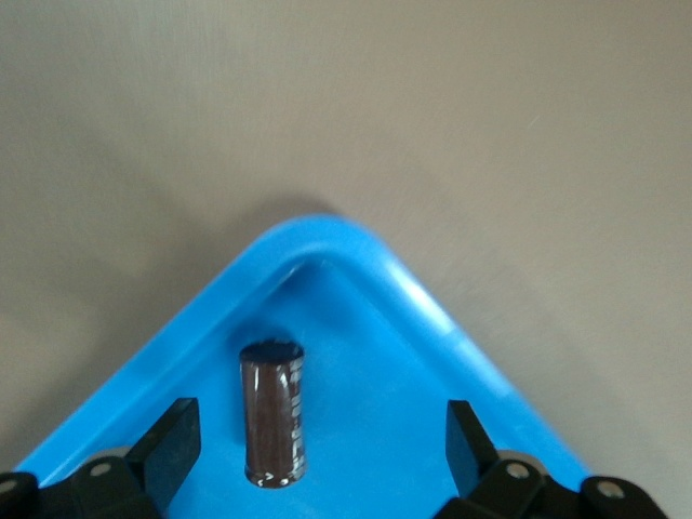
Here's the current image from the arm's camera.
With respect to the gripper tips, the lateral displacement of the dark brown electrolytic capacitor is 2.4cm to the left.
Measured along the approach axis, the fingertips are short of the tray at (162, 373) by 0.6cm.
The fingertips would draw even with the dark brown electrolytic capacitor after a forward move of 2.3cm.
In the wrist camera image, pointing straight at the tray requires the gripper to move up.
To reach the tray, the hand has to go left.
